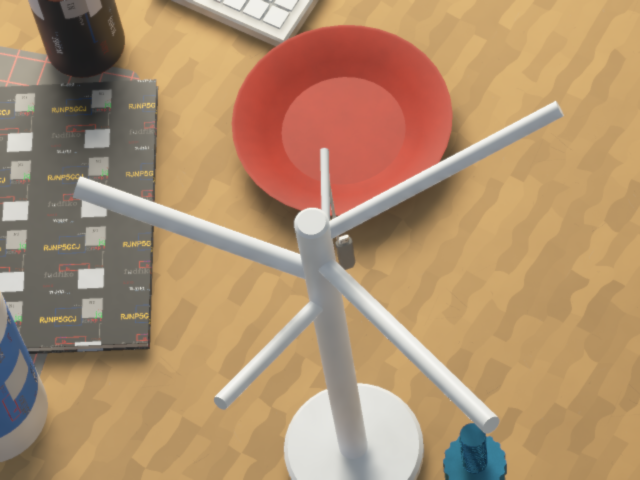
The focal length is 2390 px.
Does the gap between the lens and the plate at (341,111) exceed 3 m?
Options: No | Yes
No
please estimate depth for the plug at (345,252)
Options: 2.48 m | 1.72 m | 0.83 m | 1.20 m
1.72 m
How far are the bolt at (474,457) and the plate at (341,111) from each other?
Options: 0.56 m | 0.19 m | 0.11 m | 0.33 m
0.56 m
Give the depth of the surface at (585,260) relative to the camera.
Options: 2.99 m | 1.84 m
1.84 m
